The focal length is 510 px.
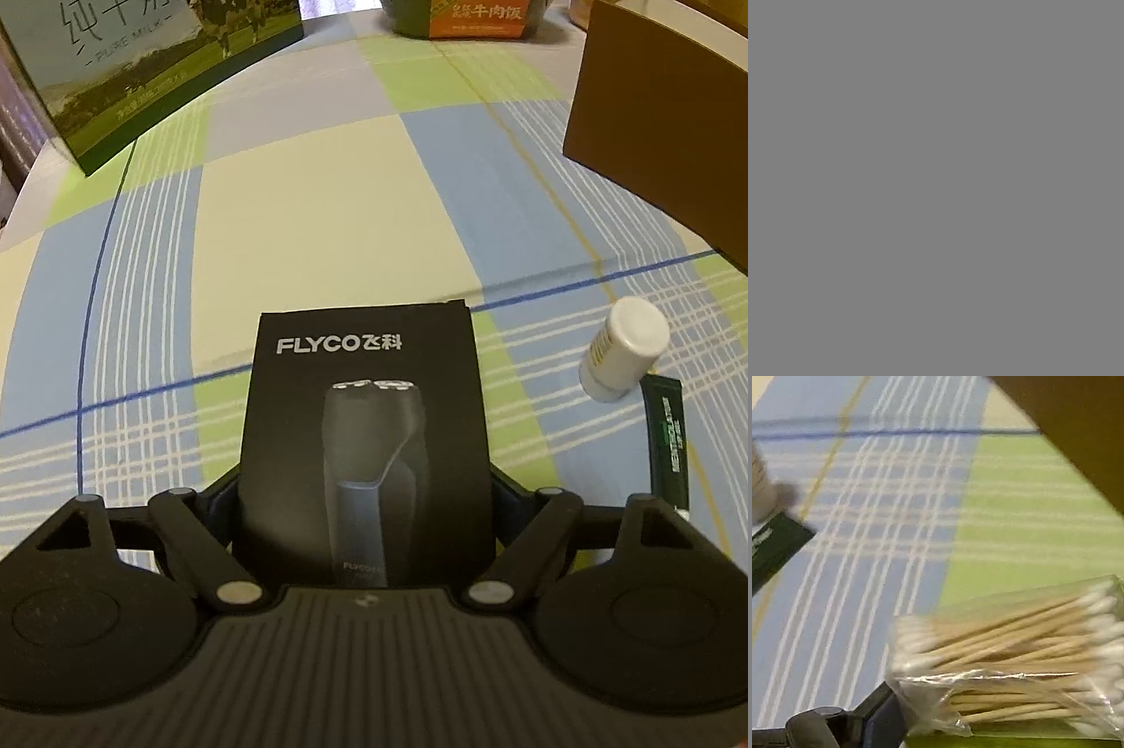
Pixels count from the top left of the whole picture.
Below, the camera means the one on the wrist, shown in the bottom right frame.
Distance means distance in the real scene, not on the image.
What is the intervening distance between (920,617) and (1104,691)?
0.202 feet

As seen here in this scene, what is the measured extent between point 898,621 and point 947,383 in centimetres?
16.1

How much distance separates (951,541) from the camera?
21.0cm

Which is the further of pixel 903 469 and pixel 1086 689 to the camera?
pixel 903 469

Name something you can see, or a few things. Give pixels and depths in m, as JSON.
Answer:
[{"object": "cotton swab bag", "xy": [1022, 661], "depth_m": 0.136}, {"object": "counter", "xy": [878, 516], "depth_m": 0.226}]

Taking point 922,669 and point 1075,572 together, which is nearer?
point 922,669

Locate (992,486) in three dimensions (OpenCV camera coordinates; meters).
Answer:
(0.023, -0.033, 0.223)

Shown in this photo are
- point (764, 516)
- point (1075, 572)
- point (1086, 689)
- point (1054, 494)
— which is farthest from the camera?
point (764, 516)

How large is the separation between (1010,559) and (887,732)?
0.098 meters

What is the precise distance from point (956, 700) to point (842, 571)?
3.78 inches

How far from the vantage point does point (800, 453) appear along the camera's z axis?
0.262m

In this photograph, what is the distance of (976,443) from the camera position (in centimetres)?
24.1

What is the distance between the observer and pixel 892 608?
0.197m

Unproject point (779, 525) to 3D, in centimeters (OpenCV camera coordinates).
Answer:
(-7.2, -1.6, 22.7)

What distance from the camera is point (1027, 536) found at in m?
0.205

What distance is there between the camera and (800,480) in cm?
25.0

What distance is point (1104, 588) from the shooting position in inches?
5.98

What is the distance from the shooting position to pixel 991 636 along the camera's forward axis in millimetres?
143
